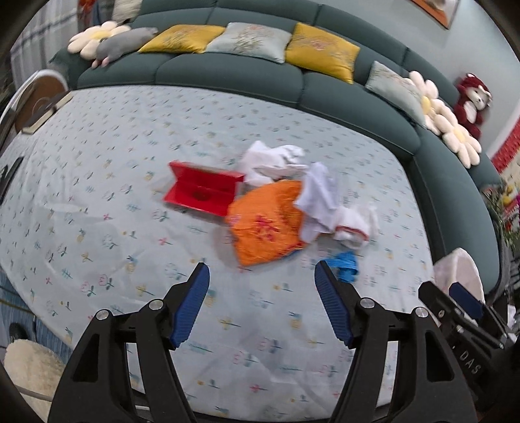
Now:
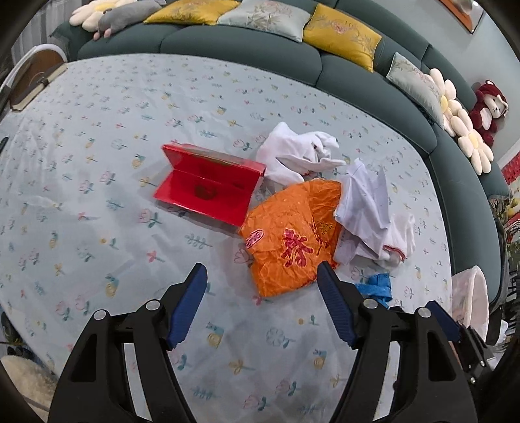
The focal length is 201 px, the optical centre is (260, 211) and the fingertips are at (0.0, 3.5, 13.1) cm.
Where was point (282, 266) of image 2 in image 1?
[255, 240]
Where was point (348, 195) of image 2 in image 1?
[306, 189]
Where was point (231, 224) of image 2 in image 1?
[220, 216]
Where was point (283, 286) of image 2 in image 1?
[258, 256]
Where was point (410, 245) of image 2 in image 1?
[374, 228]
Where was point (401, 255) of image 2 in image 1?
[363, 235]
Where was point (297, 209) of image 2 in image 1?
[267, 202]
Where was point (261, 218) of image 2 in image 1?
[239, 208]
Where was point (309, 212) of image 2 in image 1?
[278, 204]
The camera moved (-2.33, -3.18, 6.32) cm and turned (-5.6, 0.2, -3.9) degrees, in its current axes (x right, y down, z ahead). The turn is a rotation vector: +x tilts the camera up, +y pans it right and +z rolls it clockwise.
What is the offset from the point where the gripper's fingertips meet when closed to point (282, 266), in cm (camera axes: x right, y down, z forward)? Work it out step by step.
Match in image 1: (255, 240)
Lens distortion: small
With the camera's turn undone = (255, 240) rotated by (5.6, -0.2, 3.9) degrees = (253, 220)
Shift in y = 220 − 266 = -46 px
Pixels from centre = 220 − 211 = 9 px
Depth = (focal length × move down − pixels from centre × move ahead) ÷ shift = (201 × (-3.18) − 9 × 6.32) ÷ (-46) = (-639.18 − 56.88) ÷ (-46) = -696.06 ÷ (-46) = 15.1 cm
Right of the camera = (x − centre x) × depth ÷ focal length = (282 − 260) × 15.1 ÷ 201 = 1.7 cm
Down from the camera = (y − centre y) × depth ÷ focal length = (266 − 211) × 15.1 ÷ 201 = 4.1 cm
From the fingertips = (right, down, depth) − fingertips = (1.7, 4.1, 15.1) − (0.0, 3.5, 13.1) = (1.7, 0.6, 2.0) cm
Between the fingers? no
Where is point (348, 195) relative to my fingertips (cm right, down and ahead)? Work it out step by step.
Match in image 1: (306, 189)
Lens distortion: too large to triangulate
Depth ≈ 17.3 cm
Right of the camera ≈ 8.1 cm
Down from the camera ≈ -1.5 cm
From the fingertips = (right, down, depth) − fingertips = (8.1, -1.5, 17.3) − (0.0, 3.5, 13.1) = (8.1, -5.0, 4.2) cm
Between the fingers? no
